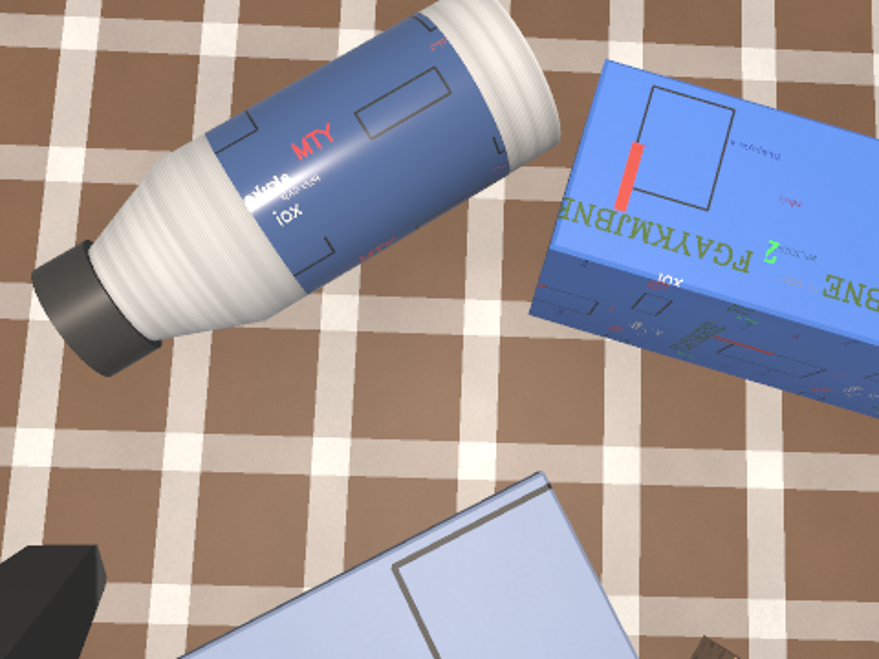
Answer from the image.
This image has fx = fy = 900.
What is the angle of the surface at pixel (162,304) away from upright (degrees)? 43°
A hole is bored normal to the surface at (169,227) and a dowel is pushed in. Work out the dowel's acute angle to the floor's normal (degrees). 21°
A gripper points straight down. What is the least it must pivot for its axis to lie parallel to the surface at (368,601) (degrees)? 90°
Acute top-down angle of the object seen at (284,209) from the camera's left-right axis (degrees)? 32°
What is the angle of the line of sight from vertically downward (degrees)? 9°
